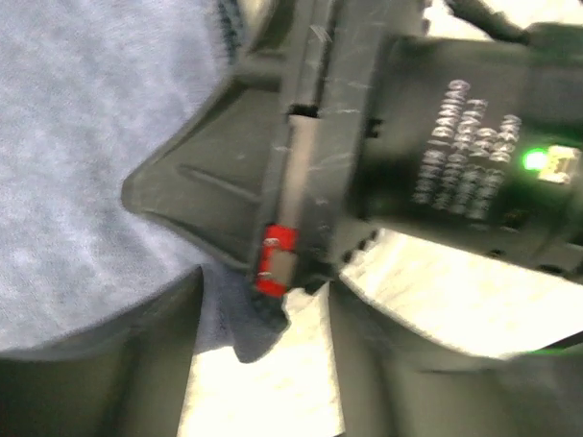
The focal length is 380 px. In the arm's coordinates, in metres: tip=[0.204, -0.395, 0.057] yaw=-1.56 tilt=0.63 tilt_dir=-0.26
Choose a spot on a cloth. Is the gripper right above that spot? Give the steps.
Cloth: at (85, 84)
Spot straight below the gripper: (252, 244)
Gap right in the picture ≈ -0.070 m
Gap up in the picture ≈ 0.076 m
Picture right, in the arm's axes = (cos(yaw), sin(yaw)) = (cos(-1.56), sin(-1.56)) = (0.011, -1.000)
Picture up, in the arm's axes = (-sin(yaw), cos(yaw)) = (1.000, 0.011)
Move = gap right * picture right + gap up * picture up = -0.070 * (0.011, -1.000) + 0.076 * (1.000, 0.011) = (0.075, 0.071) m
Target = tip + move = (0.204, -0.395) + (0.075, 0.071) = (0.279, -0.324) m
Length of the move = sqrt(0.075^2 + 0.071^2) = 0.103 m
Lined up (within 0.02 m)? 0.103 >= 0.02, so no
